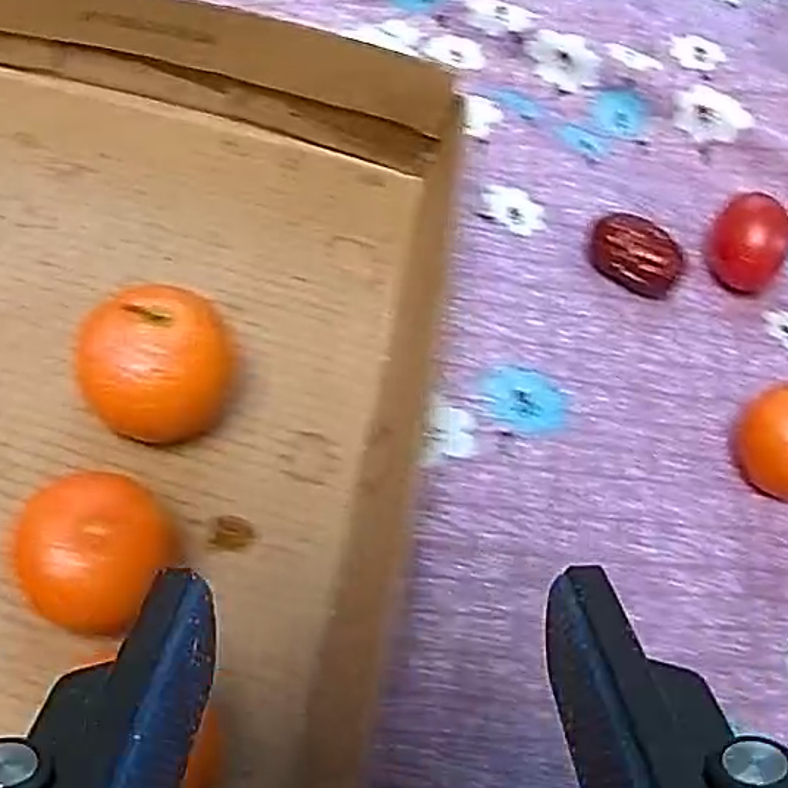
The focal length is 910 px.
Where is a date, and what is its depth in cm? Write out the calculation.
Pixel: (630, 251)
Edge pixels: (591, 228), (678, 277)
Size in pixels = sqrt((678 - 591)**2 + (277 - 228)**2) = 100 px
Actual size ~ 3.0 cm
Depth = focal length * actual size / size in pixels = 910 * 3.0 / 100 = 27.3 cm
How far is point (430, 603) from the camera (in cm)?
20.1
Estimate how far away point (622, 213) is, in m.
0.27
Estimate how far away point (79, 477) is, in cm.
17.4
